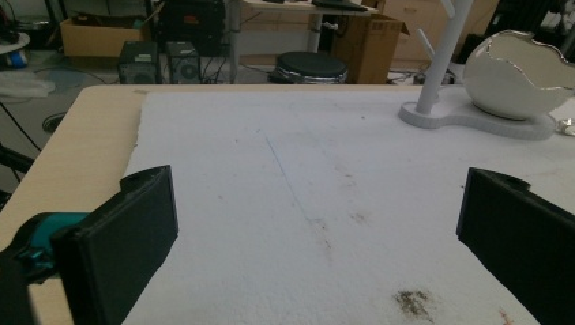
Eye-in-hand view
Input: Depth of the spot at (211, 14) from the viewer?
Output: 7.7 ft
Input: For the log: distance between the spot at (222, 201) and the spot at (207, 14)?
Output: 8.2 ft
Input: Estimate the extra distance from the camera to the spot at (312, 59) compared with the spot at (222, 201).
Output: 3.6 ft
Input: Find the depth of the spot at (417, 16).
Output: 9.1 ft
